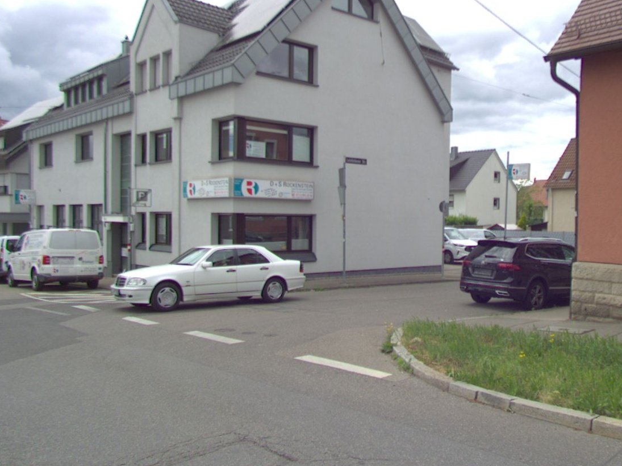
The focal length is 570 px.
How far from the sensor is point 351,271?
20892 mm

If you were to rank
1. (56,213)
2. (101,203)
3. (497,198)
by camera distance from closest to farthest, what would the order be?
(101,203), (56,213), (497,198)

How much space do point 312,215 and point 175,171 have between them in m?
5.07

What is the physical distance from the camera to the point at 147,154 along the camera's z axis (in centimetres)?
2275

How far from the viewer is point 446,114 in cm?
2316

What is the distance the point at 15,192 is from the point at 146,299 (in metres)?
24.3

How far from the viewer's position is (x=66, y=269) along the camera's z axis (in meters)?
19.1

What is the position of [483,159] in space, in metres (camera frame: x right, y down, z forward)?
(17.30, -7.18, 54.93)

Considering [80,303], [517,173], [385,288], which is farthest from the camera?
[517,173]

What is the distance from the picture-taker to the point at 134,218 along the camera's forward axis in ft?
77.8

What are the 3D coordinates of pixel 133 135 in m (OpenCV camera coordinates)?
(-6.93, -3.76, 23.66)

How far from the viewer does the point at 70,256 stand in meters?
19.2

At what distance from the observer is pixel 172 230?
21.1 meters

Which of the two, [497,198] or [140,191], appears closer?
[140,191]

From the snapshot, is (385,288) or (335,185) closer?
(385,288)

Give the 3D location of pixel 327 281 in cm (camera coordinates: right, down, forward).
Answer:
(58, 157, 1899)

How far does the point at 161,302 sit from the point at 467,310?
654 cm

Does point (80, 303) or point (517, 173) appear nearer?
point (80, 303)

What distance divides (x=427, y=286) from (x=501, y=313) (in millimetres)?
7413

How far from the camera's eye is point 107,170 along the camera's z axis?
25.7 metres

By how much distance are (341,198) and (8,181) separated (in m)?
28.5

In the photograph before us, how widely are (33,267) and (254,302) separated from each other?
9.74 meters

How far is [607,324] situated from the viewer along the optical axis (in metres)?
8.47
